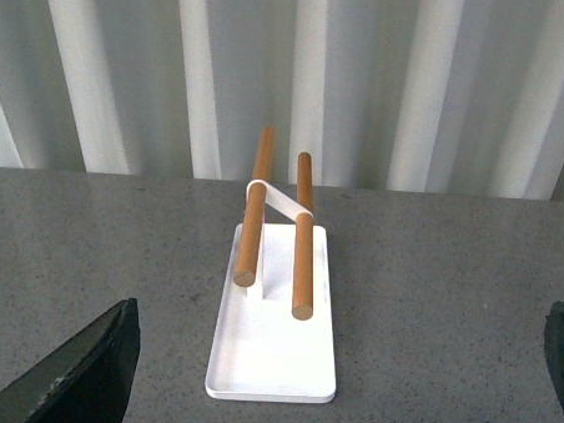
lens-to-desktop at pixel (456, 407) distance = 40 cm
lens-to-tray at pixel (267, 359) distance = 43 cm
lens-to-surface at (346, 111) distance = 66 cm
